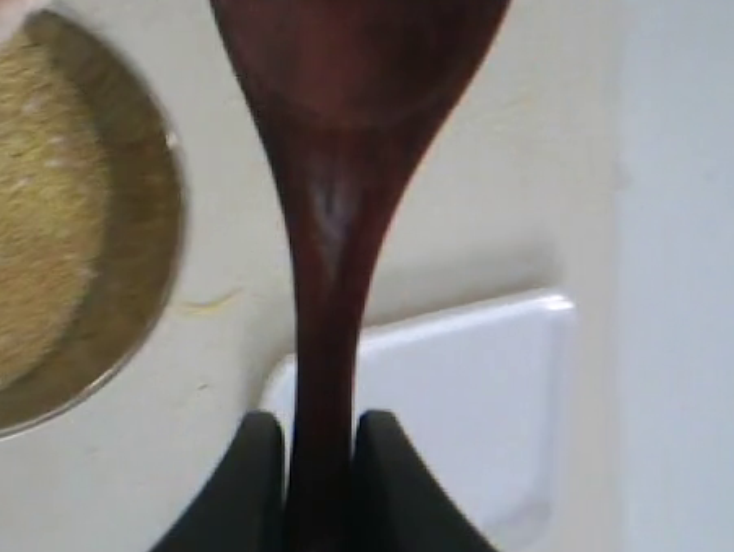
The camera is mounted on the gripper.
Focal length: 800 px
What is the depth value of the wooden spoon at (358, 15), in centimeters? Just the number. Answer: 9.8
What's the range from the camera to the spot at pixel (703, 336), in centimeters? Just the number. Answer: 57.1
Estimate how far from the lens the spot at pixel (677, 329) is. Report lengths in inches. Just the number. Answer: 23.0
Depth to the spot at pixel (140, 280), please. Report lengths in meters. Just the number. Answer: 0.272
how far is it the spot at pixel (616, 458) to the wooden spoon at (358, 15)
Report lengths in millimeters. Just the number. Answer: 627
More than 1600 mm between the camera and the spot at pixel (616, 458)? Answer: nope
